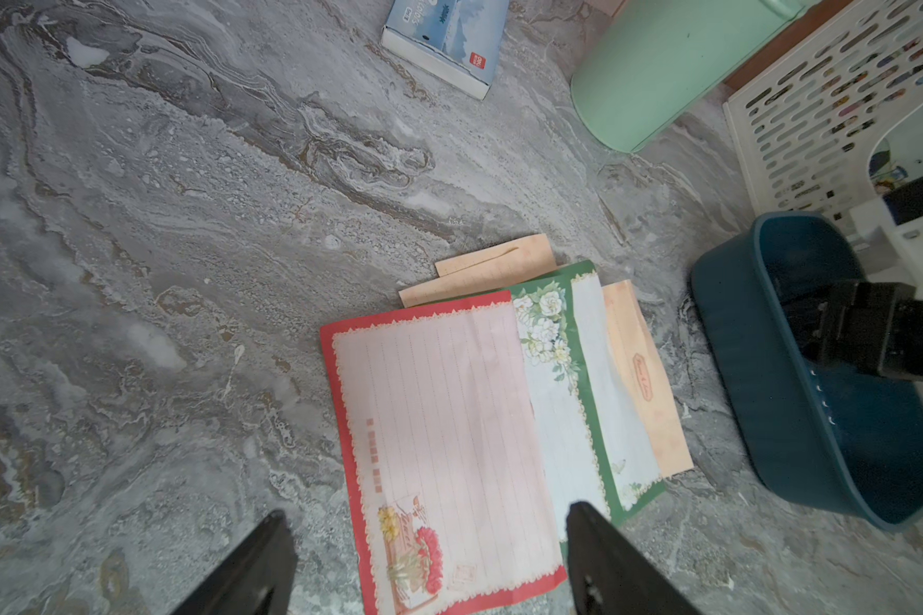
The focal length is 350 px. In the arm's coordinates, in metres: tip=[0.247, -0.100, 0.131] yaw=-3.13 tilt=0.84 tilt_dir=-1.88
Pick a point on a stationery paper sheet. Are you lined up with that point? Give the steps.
Stationery paper sheet: at (458, 551)
Spot straight below the gripper: (361, 478)
Offset right in the picture ~ 0.061 m
Offset up in the picture ~ -0.040 m
Picture right, in the arm's axes = (cos(yaw), sin(yaw)) = (cos(-3.13), sin(-3.13)) = (-1.000, -0.012)
Picture up, in the arm's axes = (-sin(yaw), cos(yaw)) = (0.012, -1.000)
Move = offset right * picture right + offset up * picture up = 0.061 * (-1.000, -0.012) + (-0.040) * (0.012, -1.000) = (-0.061, 0.039) m
Target = tip + move = (0.247, -0.100) + (-0.061, 0.039) = (0.186, -0.061) m
Distance to move = sqrt((-0.061)**2 + 0.039**2) = 0.072 m
Lined up (within 0.02 m)? 0.072 >= 0.02, so no
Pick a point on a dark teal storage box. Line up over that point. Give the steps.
Dark teal storage box: at (841, 472)
Spot straight below the gripper: (361, 478)
Offset right in the picture ~ 0.327 m
Offset up in the picture ~ -0.002 m
Picture right, in the arm's axes = (cos(yaw), sin(yaw)) = (cos(-3.13), sin(-3.13)) = (-1.000, -0.012)
Picture up, in the arm's axes = (-sin(yaw), cos(yaw)) = (0.012, -1.000)
Move = offset right * picture right + offset up * picture up = 0.327 * (-1.000, -0.012) + (-0.002) * (0.012, -1.000) = (-0.327, -0.002) m
Target = tip + move = (0.247, -0.100) + (-0.327, -0.002) = (-0.080, -0.102) m
Distance to move = sqrt((-0.327)**2 + (-0.002)**2) = 0.327 m
Lined up to begin with (within 0.02 m)? 0.327 >= 0.02, so no
